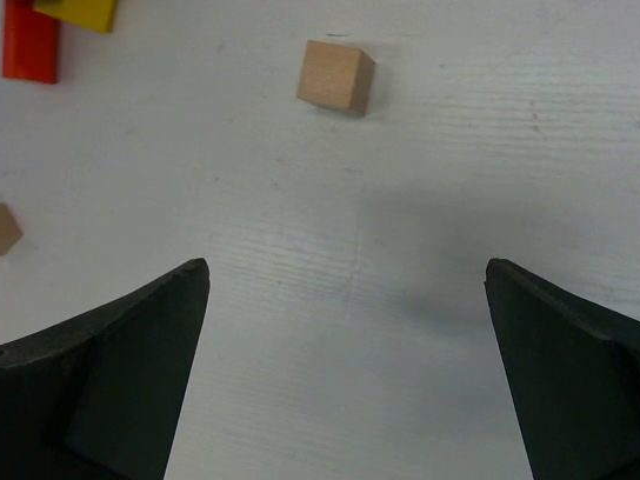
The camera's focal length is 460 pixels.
**Question:** If a robot that mixes up left and right were told to grab the one on the right in this view, which of the brown block at pixel (x=338, y=73) or the red block at pixel (x=32, y=32) would it grab? Return JSON.
**Answer:** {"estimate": "the red block"}

**Question:** In the camera image, the brown block at pixel (x=338, y=73) is present on which side of the red block at pixel (x=32, y=32): right or left? Return JSON.
**Answer:** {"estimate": "right"}

